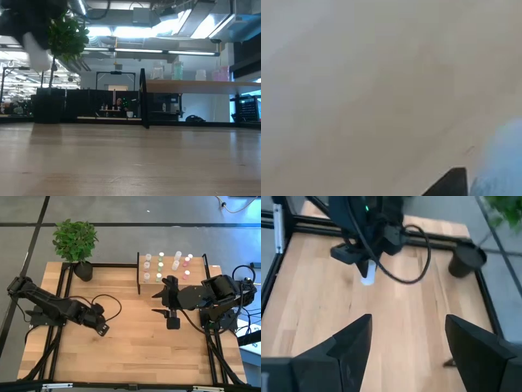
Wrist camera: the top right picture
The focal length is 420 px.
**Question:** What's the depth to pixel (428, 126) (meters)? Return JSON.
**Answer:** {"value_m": 0.238}

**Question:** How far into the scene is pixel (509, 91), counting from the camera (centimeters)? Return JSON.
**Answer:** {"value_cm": 23.5}

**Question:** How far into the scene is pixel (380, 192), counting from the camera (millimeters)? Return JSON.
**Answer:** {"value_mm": 240}

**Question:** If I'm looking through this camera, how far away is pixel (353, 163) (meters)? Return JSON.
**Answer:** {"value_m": 0.240}

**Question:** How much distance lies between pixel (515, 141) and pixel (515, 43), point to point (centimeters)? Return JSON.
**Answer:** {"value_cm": 14.3}

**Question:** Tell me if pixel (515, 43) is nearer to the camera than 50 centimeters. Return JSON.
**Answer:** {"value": true}

